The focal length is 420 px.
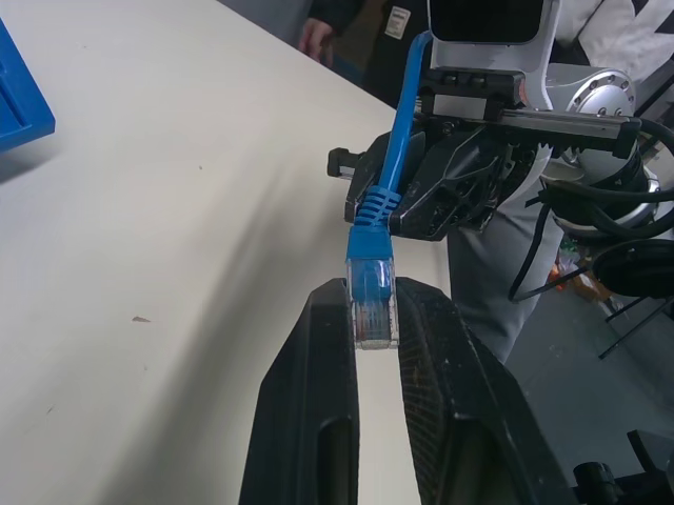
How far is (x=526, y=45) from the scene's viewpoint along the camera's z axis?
0.156 metres

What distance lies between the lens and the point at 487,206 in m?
0.161

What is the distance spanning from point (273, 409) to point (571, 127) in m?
0.136

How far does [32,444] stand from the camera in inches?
5.05

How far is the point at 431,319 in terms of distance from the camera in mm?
75

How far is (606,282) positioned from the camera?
0.276 m

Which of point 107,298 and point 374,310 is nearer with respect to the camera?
point 374,310

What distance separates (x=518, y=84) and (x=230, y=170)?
19.3cm

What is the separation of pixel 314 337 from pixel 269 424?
0.055 feet

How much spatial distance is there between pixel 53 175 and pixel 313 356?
0.662 feet

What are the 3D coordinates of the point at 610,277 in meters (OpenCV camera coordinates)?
(0.180, 0.015, 0.271)

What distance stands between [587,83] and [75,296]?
0.293 metres

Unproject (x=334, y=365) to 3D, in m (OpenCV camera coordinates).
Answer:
(0.000, 0.018, 0.067)

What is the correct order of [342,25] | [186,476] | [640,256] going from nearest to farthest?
[186,476], [640,256], [342,25]

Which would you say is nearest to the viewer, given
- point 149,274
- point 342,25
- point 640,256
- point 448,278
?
point 149,274

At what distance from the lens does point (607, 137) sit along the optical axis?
0.442ft

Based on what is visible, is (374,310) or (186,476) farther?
(186,476)

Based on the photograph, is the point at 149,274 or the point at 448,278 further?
the point at 448,278

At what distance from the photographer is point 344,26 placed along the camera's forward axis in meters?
0.844

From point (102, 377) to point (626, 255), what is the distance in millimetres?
294

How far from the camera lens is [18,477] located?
122mm

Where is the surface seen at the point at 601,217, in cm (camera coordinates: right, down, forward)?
(16.5, -2.3, 25.6)

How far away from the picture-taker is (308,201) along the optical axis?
1.015 feet
